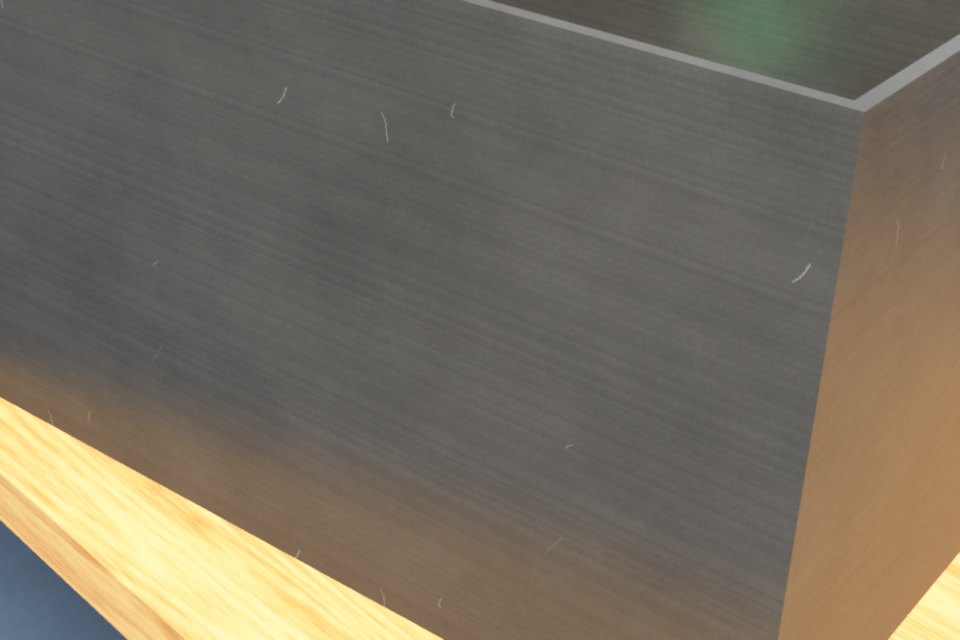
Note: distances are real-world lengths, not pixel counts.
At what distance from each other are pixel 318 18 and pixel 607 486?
158 millimetres

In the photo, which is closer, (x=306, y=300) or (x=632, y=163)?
(x=632, y=163)

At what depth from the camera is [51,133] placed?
1.814 ft

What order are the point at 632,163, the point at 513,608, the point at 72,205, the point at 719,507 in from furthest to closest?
the point at 72,205
the point at 513,608
the point at 719,507
the point at 632,163

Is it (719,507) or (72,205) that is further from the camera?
(72,205)

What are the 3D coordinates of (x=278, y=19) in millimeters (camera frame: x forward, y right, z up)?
(462, -59, 88)

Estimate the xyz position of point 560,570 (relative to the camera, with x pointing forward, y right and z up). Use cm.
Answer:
(47.7, 2.4, -7.6)

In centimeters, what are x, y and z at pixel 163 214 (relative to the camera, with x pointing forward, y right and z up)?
(53.1, -10.7, 3.6)

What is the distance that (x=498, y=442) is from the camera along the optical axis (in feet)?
1.551

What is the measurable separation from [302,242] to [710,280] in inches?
5.79

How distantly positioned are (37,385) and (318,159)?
209 millimetres

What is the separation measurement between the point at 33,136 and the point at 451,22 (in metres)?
0.206

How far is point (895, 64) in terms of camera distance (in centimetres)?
66.8

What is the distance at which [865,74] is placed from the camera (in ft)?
2.226

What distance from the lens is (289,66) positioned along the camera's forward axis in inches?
18.37

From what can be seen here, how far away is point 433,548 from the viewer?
511 mm

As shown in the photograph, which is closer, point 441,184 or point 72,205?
point 441,184

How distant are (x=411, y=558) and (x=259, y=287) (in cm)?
10.2

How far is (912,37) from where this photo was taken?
659 millimetres

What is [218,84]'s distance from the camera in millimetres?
489

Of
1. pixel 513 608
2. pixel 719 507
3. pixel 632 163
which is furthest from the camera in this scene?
pixel 513 608

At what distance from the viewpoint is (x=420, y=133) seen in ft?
1.457
